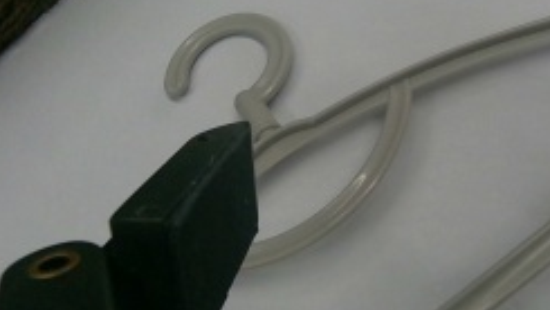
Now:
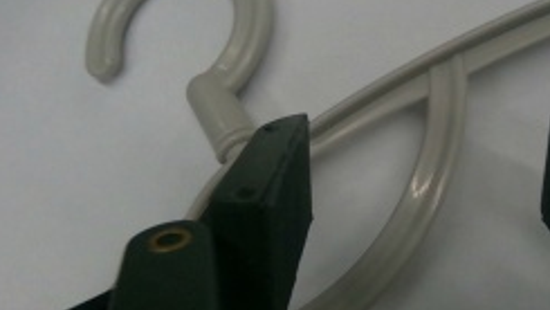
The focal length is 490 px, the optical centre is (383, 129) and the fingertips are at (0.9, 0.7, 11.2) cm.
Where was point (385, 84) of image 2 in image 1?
[361, 96]
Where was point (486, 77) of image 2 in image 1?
[425, 93]
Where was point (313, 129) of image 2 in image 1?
[306, 125]
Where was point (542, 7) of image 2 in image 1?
[458, 52]
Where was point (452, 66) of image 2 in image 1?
[402, 85]
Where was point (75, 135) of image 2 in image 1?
[150, 133]
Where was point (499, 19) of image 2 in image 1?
[432, 58]
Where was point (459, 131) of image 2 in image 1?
[401, 130]
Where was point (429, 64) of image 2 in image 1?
[389, 83]
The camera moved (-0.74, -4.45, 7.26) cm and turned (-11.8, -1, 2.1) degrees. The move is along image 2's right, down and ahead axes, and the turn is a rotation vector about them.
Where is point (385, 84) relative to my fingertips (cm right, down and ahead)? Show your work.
Match in image 1: (361, 96)
Lens distortion: small
Without the rotation = (361, 96) rotated by (11.8, 1, -2.1) degrees = (366, -8)
Disparity in y = -8 - 84 = -92 px
Pixels from centre = -8 - 129 = -137 px
Depth = (focal length · move down - pixels from centre · move ahead) / disparity = (490 · (-4.45) - (-137) · 7.26) / (-92) = (-2180.5 - (-994.62)) / (-92) = -1185.88 / (-92) = 12.9 cm
Right of the camera = (x - centre x) · depth / focal length = (385 - 383) · 12.9 / 490 = 0.1 cm
Down from the camera = (y - centre y) · depth / focal length = (84 - 129) · 12.9 / 490 = -1.2 cm
From the fingertips = (right, down, depth) - fingertips = (0.1, -1.2, 12.9) - (0.9, 0.7, 11.2) = (-0.8, -1.9, 1.7) cm
Between the fingers? no
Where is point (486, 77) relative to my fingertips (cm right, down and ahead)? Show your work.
Match in image 1: (425, 93)
Lens distortion: small
Without the rotation = (425, 93) rotated by (11.8, 1, -2.1) degrees = (432, -13)
Disparity in y = -13 - 77 = -90 px
Pixels from centre = -13 - 129 = -142 px
Depth = (focal length · move down - pixels from centre · move ahead) / disparity = (490 · (-4.45) - (-142) · 7.26) / (-90) = (-2180.5 - (-1030.92)) / (-90) = -1149.58 / (-90) = 12.8 cm
Right of the camera = (x - centre x) · depth / focal length = (486 - 383) · 12.8 / 490 = 2.7 cm
Down from the camera = (y - centre y) · depth / focal length = (77 - 129) · 12.8 / 490 = -1.4 cm
From the fingertips = (right, down, depth) - fingertips = (2.7, -1.4, 12.8) - (0.9, 0.7, 11.2) = (1.8, -2.1, 1.6) cm
Between the fingers? no
